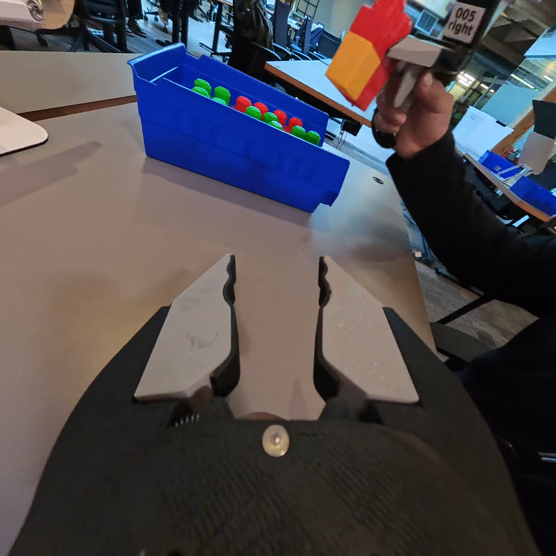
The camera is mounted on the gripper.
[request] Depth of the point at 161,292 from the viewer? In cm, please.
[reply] 21.1
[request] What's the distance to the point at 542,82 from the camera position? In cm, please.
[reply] 419.7
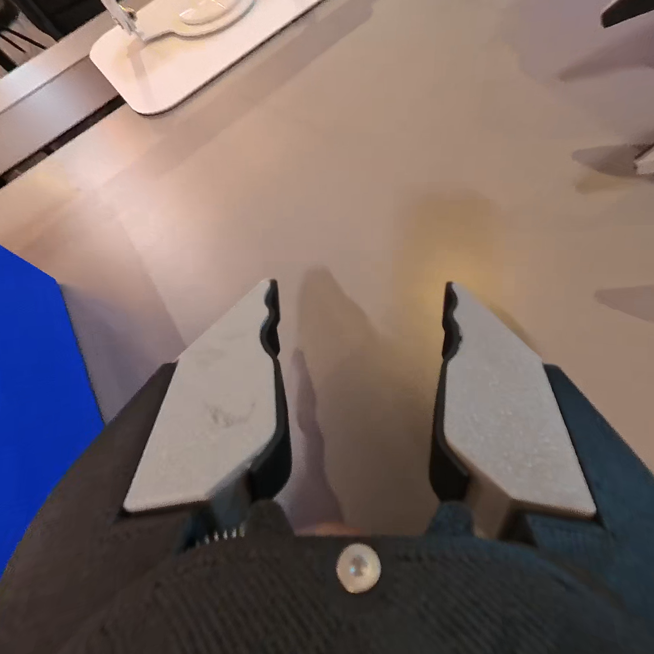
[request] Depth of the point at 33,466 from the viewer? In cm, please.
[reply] 14.4
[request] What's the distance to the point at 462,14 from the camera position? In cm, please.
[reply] 23.9
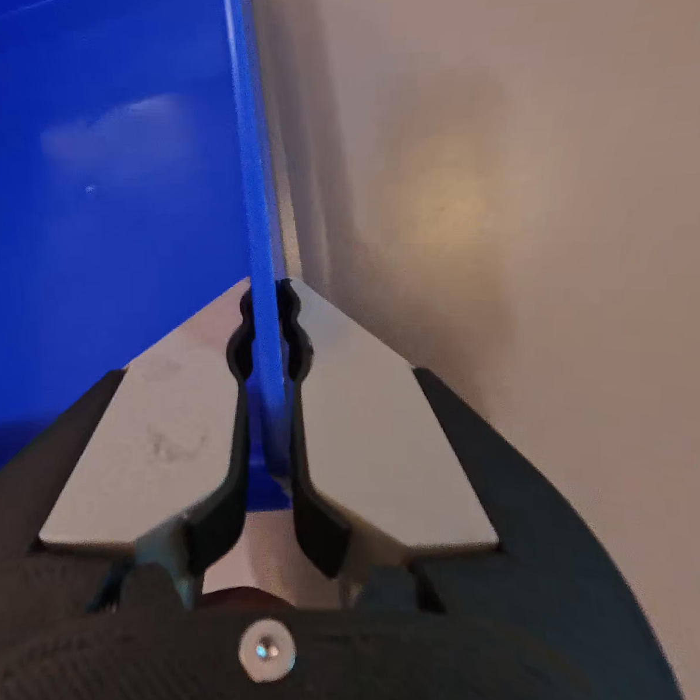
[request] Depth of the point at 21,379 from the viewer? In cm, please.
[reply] 19.8
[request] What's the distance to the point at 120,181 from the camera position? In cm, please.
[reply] 21.1
